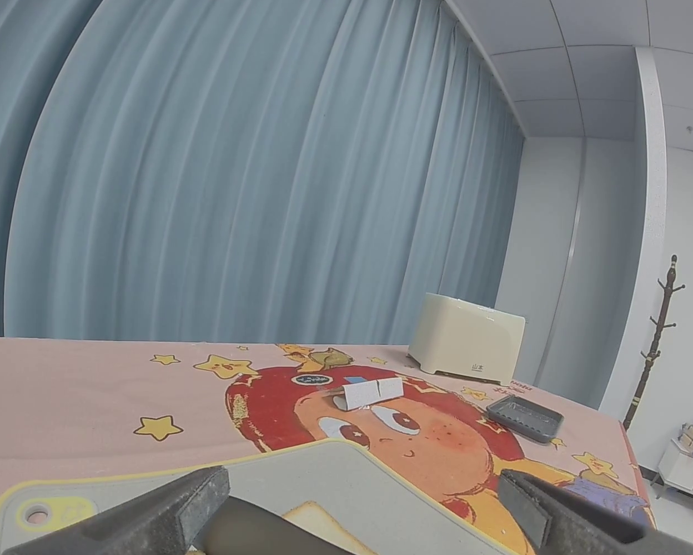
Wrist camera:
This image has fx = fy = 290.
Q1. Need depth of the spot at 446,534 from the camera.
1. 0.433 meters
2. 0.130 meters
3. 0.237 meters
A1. 2

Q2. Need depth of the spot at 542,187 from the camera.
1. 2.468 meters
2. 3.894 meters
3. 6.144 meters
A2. 1

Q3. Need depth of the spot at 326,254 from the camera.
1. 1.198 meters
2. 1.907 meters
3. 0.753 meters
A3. 1

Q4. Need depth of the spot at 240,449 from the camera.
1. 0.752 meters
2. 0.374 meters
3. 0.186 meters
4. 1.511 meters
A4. 3

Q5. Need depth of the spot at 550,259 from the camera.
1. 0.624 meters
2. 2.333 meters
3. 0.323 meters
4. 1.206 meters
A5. 2

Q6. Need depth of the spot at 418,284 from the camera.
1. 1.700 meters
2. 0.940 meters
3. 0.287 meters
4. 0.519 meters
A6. 1

